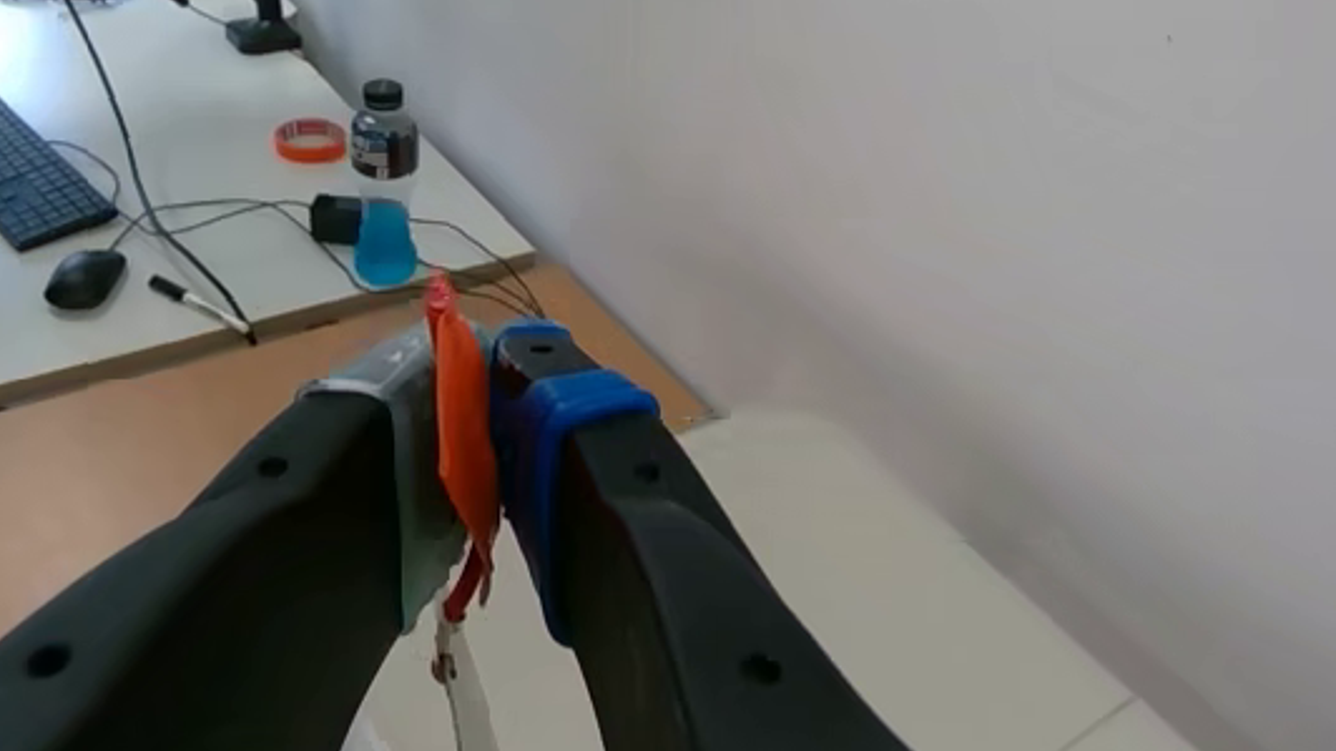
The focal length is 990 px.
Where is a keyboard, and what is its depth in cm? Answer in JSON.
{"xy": [31, 194], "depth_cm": 110.9}
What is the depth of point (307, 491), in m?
0.09
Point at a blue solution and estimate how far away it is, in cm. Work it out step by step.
Pixel: (382, 257)
Endpoints: (385, 202), (385, 287)
Span in the image = 287 - 202 = 85 px
Real span ≈ 9.3 cm
Distance from the camera = focal length * real span / span in the image = 990 * 9.3 / 85 = 108.3 cm
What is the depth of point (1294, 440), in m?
0.55
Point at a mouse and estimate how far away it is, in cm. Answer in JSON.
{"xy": [86, 277], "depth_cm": 99.3}
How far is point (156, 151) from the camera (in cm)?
123.3
